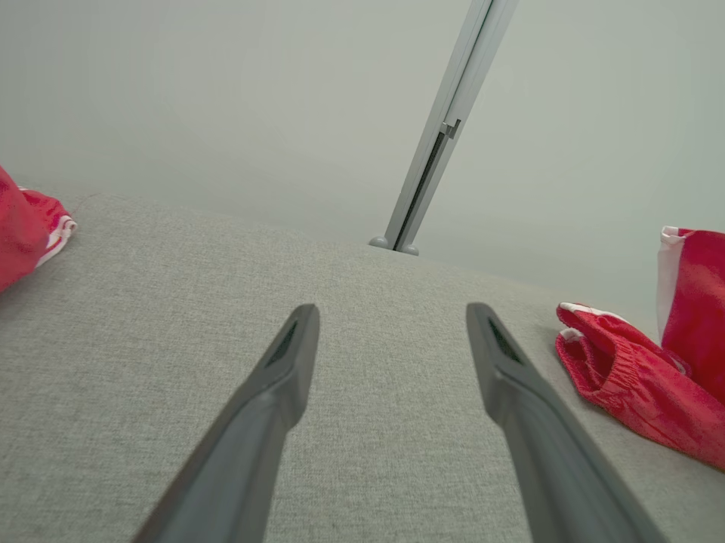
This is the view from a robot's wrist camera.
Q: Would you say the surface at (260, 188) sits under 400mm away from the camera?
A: No.
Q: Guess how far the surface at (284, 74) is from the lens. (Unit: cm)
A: 60.6cm.
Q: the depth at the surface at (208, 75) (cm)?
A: 59.9cm.
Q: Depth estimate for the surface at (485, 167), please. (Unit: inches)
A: 28.1in.
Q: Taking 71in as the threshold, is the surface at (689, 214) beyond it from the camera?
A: No.
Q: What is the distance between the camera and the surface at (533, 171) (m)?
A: 0.725m.
